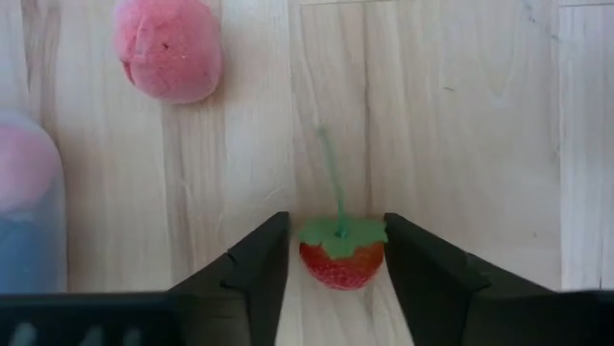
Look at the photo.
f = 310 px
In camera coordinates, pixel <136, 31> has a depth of 84 mm.
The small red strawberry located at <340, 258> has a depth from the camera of 92 mm.
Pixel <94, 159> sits 103 mm from the camera.
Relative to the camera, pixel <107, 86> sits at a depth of 101 mm.
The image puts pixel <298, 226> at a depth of 104 mm.
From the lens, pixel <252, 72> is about 100 mm away.
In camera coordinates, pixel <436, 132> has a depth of 100 mm.
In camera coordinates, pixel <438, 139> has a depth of 101 mm.
